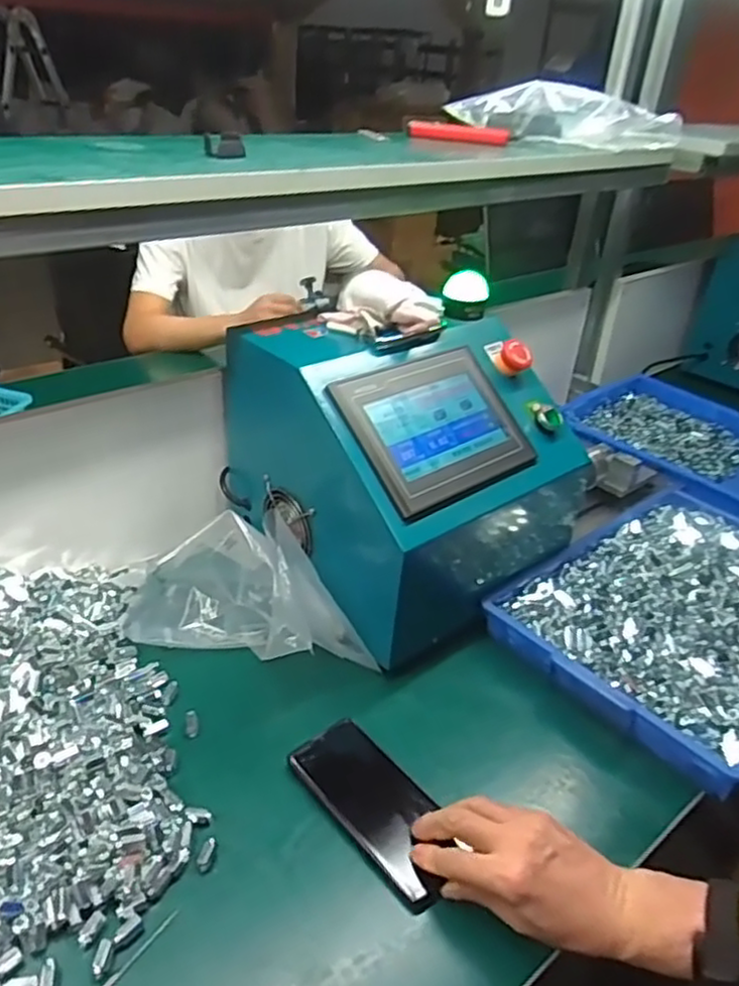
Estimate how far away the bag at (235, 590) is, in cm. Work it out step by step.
Edge pixels: (125, 634), (375, 659)
Actual span: about 26.0 cm
Span in pixels = sqrt((375 - 125)^2 + (659 - 634)^2) = 251 px
Focal length: about 710 px
Depth = focal length * actual span / span in pixels = 710 * 26.0 / 251 = 73.5 cm
